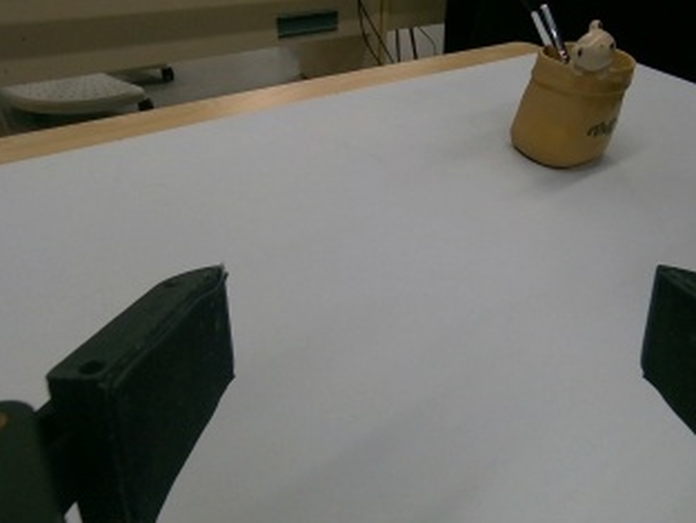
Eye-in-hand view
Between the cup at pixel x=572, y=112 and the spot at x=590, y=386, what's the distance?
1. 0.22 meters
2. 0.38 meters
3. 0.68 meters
1.

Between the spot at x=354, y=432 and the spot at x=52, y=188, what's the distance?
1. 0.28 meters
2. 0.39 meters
1.

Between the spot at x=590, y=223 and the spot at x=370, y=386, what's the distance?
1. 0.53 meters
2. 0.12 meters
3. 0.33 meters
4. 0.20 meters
4.

